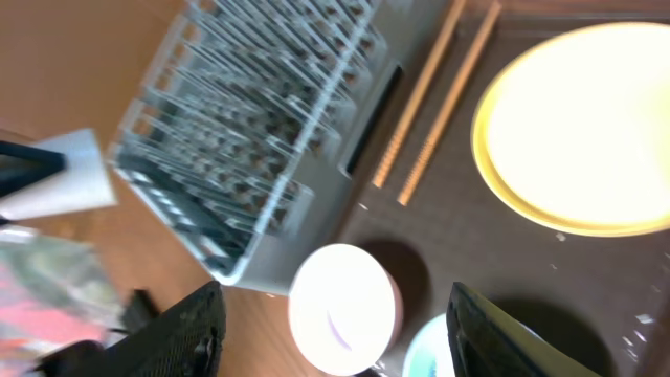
Which of pixel (343, 140) or pixel (645, 260) is the shorter distance from the camera?
=> pixel (645, 260)
Compared with the white bowl at pixel (345, 310), is pixel (486, 175) closer to the camera?
=> yes
Which is nearer to the camera, would you say: pixel (260, 172) or pixel (654, 257)?
=> pixel (654, 257)
For the log: distance between pixel (343, 140) and the white bowl at pixel (345, 310) (cm)? Digits only.
=> 18.8
What is the distance between the camera and pixel (77, 142) (cm)? Digits only.
=> 30.3
What distance separates pixel (521, 137) from the camera (cm)? Digits only.
=> 31.9
How far is pixel (260, 172) away from pixel (521, 137) (cm)? Digits only.
=> 35.0
Could you work out the distance between pixel (654, 257) and pixel (77, 142) (cm)? Digits only.
=> 47.5
